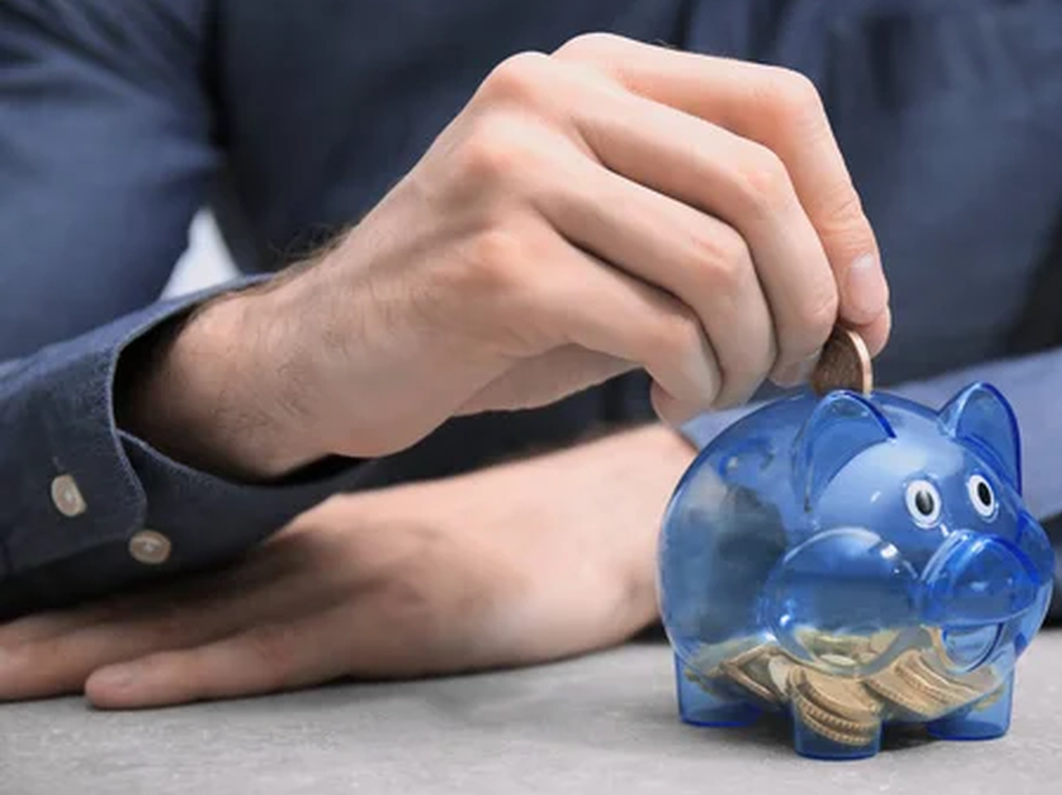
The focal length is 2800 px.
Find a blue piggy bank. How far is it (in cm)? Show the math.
Location: (857, 569)
Edge pixels: (668, 630), (1032, 516)
Span in the image = √((1032 − 668)² + (630 − 516)²) = 381 px
Real span ≈ 9.0 cm
Distance = focal length × real span / span in the image = 2800 × 9.0 / 381 = 66.1 cm
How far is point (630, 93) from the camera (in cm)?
69.4
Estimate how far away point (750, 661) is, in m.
0.670
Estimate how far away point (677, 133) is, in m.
0.680
